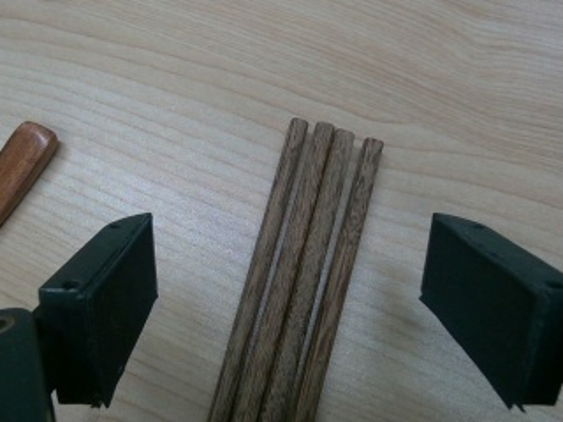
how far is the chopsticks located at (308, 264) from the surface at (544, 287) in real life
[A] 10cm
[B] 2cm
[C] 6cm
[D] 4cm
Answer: [C]
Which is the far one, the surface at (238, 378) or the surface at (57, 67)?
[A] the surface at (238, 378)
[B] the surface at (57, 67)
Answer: [B]
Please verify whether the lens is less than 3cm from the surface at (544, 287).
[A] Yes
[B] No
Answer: [B]
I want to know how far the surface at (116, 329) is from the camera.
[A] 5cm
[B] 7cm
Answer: [B]
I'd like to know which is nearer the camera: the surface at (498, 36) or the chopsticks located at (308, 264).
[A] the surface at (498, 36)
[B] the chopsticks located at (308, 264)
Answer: [B]
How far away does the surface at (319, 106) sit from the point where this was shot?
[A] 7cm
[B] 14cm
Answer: [B]
